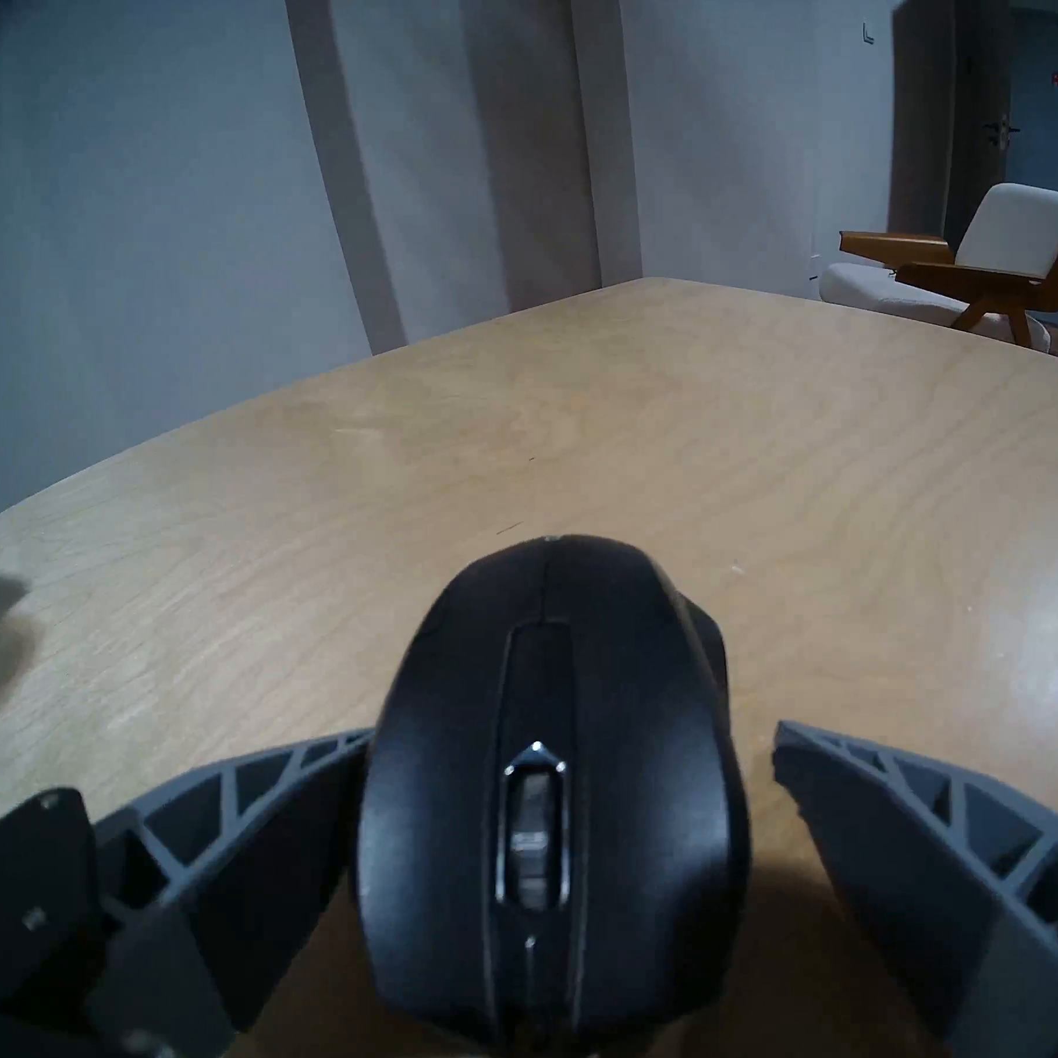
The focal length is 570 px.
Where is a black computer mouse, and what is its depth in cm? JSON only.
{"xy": [549, 872], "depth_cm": 7.3}
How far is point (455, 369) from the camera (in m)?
0.332
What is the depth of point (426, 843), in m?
0.076
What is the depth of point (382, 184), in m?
1.181
